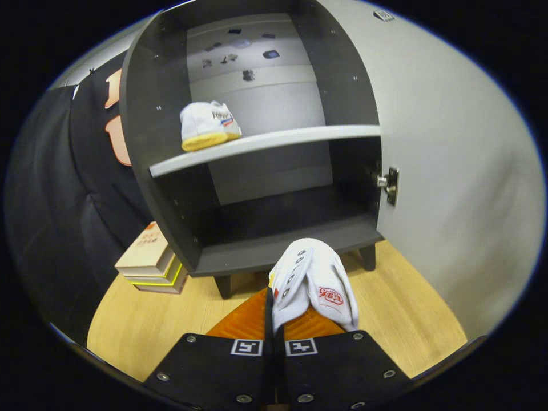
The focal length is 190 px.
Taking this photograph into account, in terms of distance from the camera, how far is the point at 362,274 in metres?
0.339

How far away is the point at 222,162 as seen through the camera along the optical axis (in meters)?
0.457

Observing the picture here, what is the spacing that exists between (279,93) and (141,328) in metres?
0.743

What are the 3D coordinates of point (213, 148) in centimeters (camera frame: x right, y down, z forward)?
(-7.3, -8.0, 20.9)

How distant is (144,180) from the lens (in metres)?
0.194

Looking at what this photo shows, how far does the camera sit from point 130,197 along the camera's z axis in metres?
0.685

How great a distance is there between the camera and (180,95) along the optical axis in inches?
12.15

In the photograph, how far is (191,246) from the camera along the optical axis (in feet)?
0.932

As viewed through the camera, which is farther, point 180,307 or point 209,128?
point 180,307

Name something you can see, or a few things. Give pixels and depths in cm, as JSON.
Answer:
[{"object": "open shoe cabinet", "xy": [254, 143], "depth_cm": 20.9}]

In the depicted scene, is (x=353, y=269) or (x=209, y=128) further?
(x=353, y=269)

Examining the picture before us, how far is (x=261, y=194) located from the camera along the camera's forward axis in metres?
0.505

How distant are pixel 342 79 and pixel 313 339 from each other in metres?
0.427

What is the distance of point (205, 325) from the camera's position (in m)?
0.273

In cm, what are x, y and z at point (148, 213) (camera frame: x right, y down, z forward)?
(-59.1, 3.8, 73.8)

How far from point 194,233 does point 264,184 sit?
249 millimetres

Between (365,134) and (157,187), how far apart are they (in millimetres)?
293
